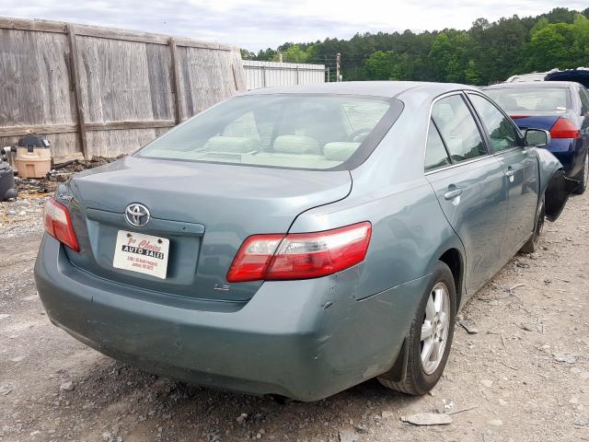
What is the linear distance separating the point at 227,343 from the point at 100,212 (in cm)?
79

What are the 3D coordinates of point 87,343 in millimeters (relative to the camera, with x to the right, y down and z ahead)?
(-906, 535, 2516)

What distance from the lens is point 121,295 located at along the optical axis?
2.32 metres

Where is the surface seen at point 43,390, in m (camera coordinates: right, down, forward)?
(-1.31, 0.88, 2.99)

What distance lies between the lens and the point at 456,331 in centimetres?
369

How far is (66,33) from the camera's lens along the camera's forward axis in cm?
998

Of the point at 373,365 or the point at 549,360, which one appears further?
the point at 549,360

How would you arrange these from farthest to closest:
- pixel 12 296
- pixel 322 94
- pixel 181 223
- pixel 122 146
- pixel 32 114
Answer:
pixel 122 146 → pixel 32 114 → pixel 12 296 → pixel 322 94 → pixel 181 223

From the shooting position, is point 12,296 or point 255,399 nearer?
point 255,399

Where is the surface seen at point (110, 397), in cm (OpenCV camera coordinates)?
(-93, 89, 291)

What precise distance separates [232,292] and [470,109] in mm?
2316

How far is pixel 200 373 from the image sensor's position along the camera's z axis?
220cm

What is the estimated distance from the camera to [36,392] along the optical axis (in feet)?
9.73

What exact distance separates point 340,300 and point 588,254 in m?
4.13

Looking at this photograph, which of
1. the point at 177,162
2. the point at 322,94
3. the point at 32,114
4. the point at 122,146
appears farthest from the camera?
the point at 122,146

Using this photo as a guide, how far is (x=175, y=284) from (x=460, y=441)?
143 centimetres

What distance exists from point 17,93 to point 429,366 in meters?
8.73

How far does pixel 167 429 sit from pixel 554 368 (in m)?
2.11

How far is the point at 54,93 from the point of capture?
389 inches

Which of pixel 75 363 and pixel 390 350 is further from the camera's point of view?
pixel 75 363

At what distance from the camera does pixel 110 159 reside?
1071 cm

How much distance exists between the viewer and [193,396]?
9.52 feet

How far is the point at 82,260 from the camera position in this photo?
251 cm
